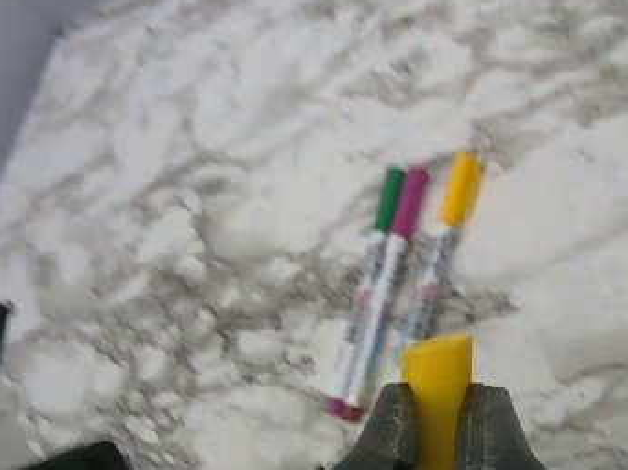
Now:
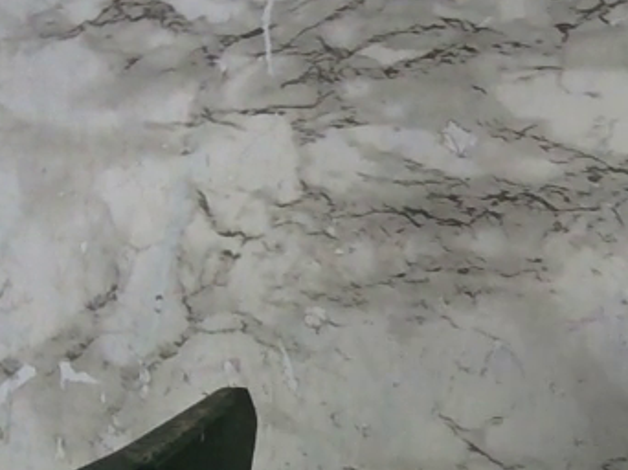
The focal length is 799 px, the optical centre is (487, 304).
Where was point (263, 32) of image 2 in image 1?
hidden
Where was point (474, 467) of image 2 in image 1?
out of view
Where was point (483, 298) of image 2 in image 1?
out of view
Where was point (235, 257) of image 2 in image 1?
out of view
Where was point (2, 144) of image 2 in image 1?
out of view
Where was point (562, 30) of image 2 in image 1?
out of view
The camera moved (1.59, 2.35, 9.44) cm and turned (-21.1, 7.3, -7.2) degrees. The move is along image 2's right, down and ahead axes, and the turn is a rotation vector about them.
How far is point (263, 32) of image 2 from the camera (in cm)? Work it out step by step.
Match in image 1: hidden, so can't triangulate
Depth ≈ 26.0 cm
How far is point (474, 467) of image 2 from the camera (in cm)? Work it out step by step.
Match in image 1: out of view, so can't triangulate
Depth ≈ 21.9 cm
